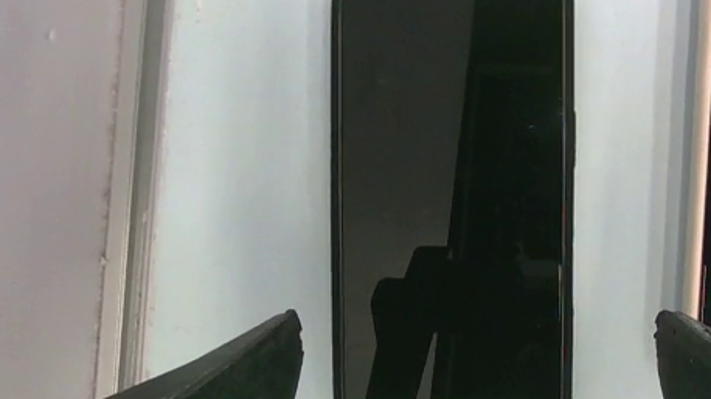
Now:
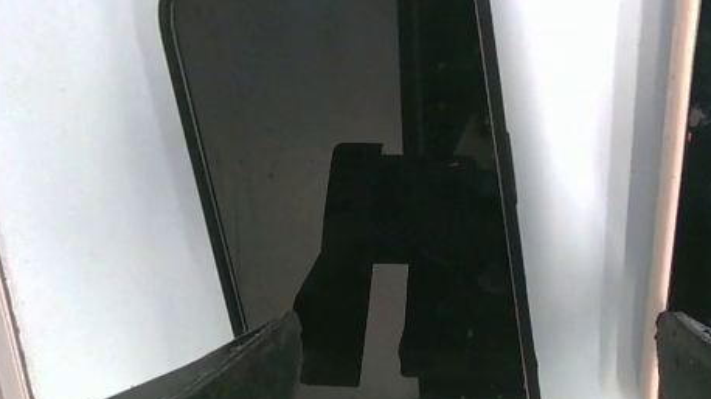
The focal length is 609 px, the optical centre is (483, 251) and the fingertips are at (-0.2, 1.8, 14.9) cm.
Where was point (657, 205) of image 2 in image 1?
[688, 192]
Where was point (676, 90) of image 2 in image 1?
[700, 104]
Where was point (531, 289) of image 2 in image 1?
[577, 250]
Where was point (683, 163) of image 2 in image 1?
[709, 158]
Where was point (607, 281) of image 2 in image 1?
[646, 249]
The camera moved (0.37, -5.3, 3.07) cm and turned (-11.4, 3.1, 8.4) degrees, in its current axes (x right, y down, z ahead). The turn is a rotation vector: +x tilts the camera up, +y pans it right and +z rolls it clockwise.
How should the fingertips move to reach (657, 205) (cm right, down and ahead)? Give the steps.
In image 1: (688, 192)
Lens distortion: small
With the camera's turn undone = (688, 192) rotated by (11.4, -3.1, -8.4) degrees = (640, 40)
Disparity in y = 40 - 205 = -165 px
Pixels from centre = 40 - 251 = -211 px
Depth = (focal length * move down - pixels from centre * move ahead) / disparity = (609 * (-5.3) - (-211) * 3.07) / (-165) = (-3227.7 - (-647.77)) / (-165) = -2579.93 / (-165) = 15.6 cm
Right of the camera = (x - centre x) * depth / focal length = (657 - 483) * 15.6 / 609 = 4.5 cm
Down from the camera = (y - centre y) * depth / focal length = (205 - 251) * 15.6 / 609 = -1.2 cm
From the fingertips = (right, down, depth) - fingertips = (4.5, -1.2, 15.6) - (-0.2, 1.8, 14.9) = (4.7, -3.0, 0.7) cm
Between the fingers? no
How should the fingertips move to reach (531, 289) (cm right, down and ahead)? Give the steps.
In image 1: (577, 250)
Lens distortion: small
With the camera's turn undone = (577, 250) rotated by (11.4, -3.1, -8.4) degrees = (535, 116)
Disparity in y = 116 - 289 = -173 px
Pixels from centre = 116 - 251 = -135 px
Depth = (focal length * move down - pixels from centre * move ahead) / disparity = (609 * (-5.3) - (-135) * 3.07) / (-173) = (-3227.7 - (-414.45)) / (-173) = -2813.25 / (-173) = 16.3 cm
Right of the camera = (x - centre x) * depth / focal length = (531 - 483) * 16.3 / 609 = 1.3 cm
Down from the camera = (y - centre y) * depth / focal length = (289 - 251) * 16.3 / 609 = 1.0 cm
From the fingertips = (right, down, depth) - fingertips = (1.3, 1.0, 16.3) - (-0.2, 1.8, 14.9) = (1.5, -0.8, 1.4) cm
Between the fingers? maybe
